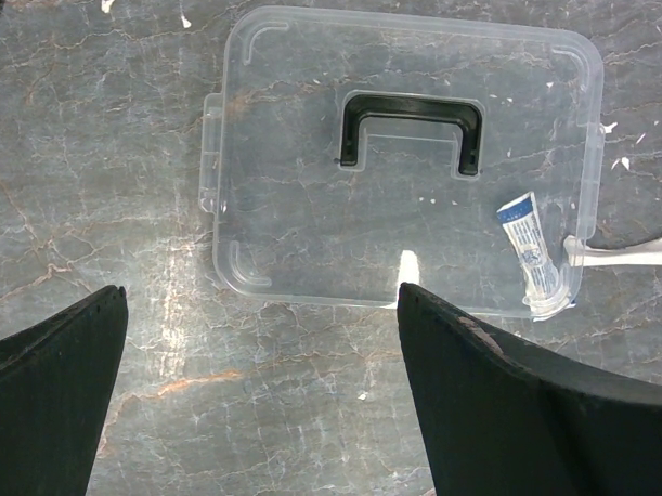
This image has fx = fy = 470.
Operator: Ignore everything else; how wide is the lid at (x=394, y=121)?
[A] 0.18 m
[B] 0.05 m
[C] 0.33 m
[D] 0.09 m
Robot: A
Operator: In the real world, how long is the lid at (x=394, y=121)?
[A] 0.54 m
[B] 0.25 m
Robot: B
